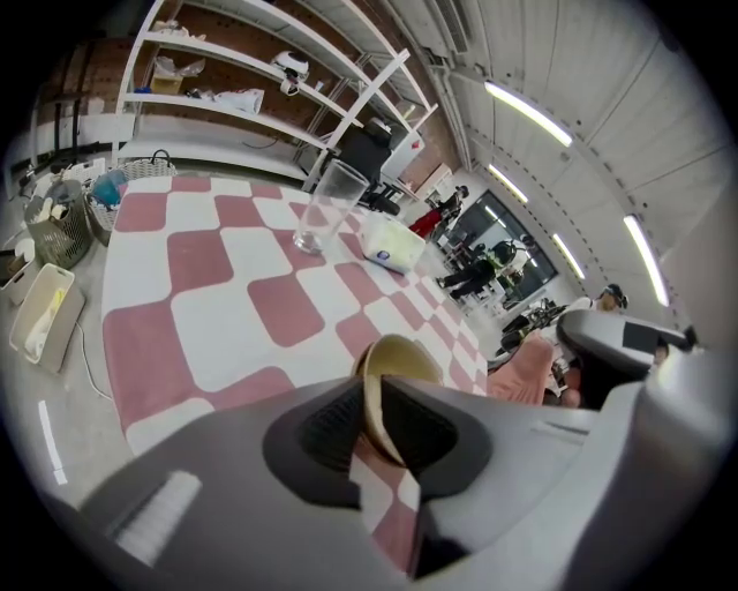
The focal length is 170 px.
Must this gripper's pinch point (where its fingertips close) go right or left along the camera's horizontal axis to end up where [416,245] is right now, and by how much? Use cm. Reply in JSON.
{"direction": "right", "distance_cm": 9.2}

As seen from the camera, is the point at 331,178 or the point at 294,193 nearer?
the point at 331,178

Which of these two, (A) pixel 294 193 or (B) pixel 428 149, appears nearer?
(A) pixel 294 193

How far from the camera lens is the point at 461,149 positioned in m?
3.428

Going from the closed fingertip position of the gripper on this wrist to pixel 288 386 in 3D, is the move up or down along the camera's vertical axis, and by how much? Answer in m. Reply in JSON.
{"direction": "down", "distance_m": 0.026}

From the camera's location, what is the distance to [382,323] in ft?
0.851

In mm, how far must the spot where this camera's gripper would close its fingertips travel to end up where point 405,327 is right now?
189

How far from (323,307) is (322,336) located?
39 mm

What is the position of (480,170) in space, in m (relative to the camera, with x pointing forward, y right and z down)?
(4.144, 3.283, -3.747)

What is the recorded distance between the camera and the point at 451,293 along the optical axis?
9.143 ft

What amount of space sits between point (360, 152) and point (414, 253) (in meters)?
1.890

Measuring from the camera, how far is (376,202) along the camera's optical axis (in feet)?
6.387

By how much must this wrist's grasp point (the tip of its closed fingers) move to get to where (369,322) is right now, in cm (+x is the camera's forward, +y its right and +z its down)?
(13.3, -1.2, -1.1)

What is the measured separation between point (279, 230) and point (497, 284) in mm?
3159

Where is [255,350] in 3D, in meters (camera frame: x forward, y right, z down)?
(0.128, -0.100, 0.049)

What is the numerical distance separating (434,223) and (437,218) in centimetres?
10.5

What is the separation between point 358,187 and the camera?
19.4 cm

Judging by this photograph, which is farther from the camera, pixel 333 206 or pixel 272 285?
pixel 333 206

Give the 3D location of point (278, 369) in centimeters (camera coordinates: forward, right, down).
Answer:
(13.2, -8.1, 6.7)

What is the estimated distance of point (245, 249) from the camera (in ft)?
0.587

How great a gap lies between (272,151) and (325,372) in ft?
8.428

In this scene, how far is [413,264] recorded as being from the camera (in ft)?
1.322

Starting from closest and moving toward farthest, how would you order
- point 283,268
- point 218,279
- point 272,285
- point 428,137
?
point 218,279
point 272,285
point 283,268
point 428,137

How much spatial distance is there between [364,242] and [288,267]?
17.9cm

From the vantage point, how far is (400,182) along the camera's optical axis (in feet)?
10.229

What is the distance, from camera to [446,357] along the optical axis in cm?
31.7

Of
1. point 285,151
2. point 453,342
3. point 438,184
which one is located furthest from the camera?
point 438,184
